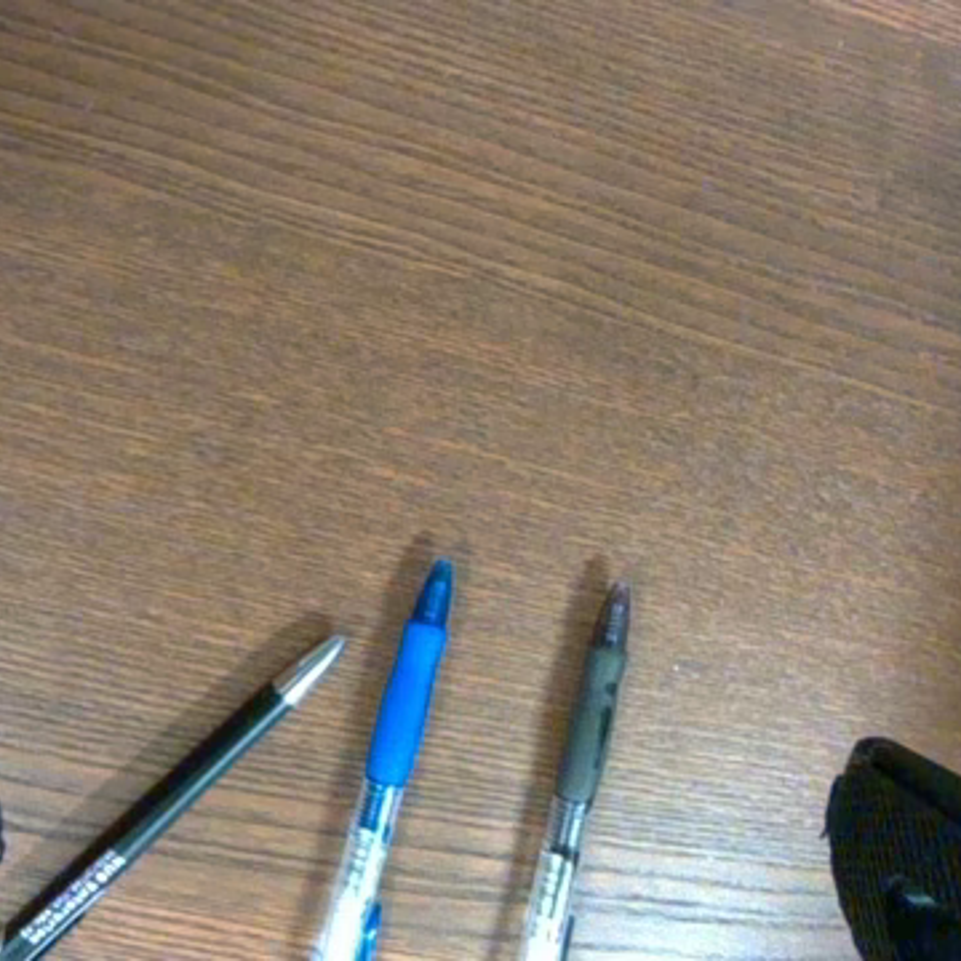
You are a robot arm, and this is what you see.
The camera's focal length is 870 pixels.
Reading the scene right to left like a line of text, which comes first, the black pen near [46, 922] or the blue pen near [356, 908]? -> the blue pen
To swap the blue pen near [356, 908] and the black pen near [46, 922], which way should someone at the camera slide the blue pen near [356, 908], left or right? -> left
